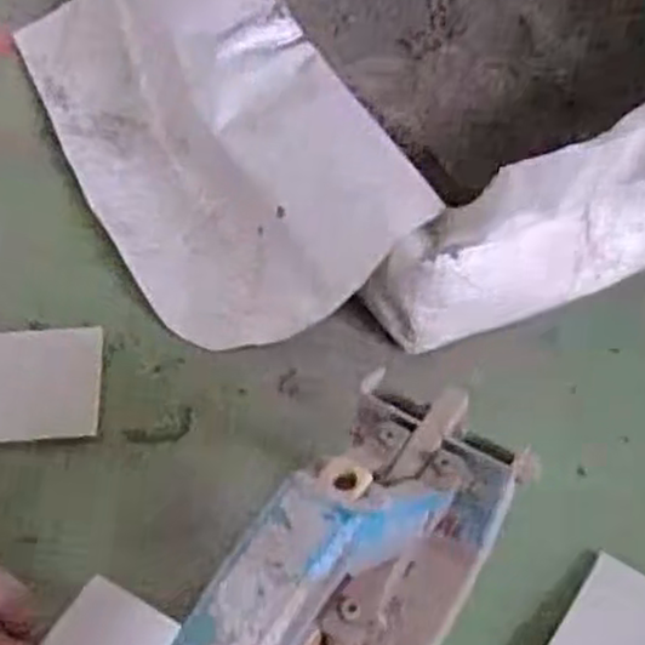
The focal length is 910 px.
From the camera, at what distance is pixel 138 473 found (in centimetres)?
65.0

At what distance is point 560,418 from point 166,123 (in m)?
0.445

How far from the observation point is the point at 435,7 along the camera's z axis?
99.1 cm

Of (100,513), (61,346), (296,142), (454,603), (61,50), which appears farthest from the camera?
(61,50)

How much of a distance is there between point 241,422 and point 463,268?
19.8 cm

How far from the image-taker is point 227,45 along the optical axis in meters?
0.842

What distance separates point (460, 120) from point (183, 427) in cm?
43.9

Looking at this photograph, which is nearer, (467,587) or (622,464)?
(467,587)

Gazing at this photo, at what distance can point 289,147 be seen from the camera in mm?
784

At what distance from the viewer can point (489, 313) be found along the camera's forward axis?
707mm

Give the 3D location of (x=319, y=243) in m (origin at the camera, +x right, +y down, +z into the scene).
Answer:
(-0.002, -0.062, 0.731)

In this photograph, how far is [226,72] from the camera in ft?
2.751

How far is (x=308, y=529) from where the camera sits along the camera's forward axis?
0.339 meters

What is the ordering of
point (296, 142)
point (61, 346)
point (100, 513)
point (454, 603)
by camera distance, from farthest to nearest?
point (296, 142) → point (61, 346) → point (100, 513) → point (454, 603)

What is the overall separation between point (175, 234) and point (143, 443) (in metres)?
0.212

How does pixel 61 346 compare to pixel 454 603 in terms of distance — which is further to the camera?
pixel 61 346

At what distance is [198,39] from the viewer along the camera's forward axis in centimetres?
87.0

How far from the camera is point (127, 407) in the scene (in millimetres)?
682

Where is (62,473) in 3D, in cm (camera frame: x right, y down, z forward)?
(-18.4, 10.7, 64.6)

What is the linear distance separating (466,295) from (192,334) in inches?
8.58

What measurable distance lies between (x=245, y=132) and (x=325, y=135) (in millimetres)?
76

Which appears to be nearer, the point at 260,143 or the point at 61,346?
the point at 61,346

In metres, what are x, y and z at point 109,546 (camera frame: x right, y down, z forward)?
(-0.144, 0.152, 0.615)
